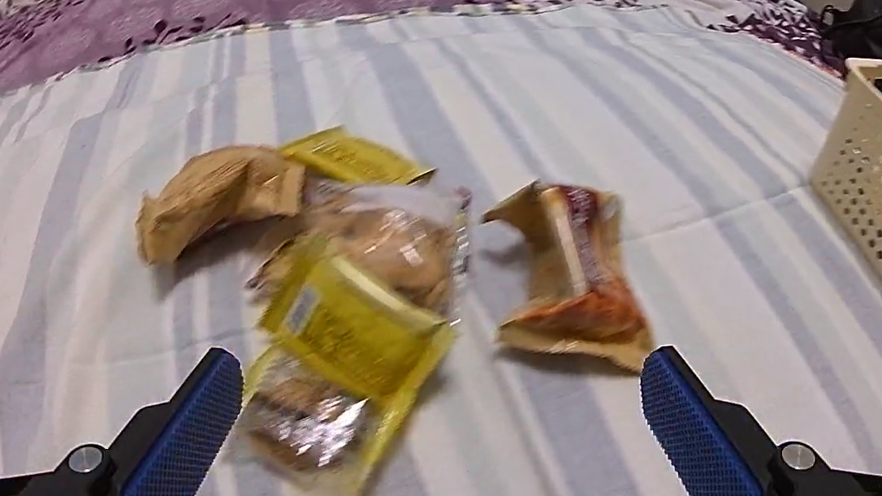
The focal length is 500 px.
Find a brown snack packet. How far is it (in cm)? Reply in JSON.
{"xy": [585, 306], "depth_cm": 19.9}
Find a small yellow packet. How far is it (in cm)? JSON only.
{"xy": [331, 394], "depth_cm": 18.7}
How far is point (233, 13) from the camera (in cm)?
61.3
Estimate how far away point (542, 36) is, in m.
0.478
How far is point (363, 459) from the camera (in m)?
0.175
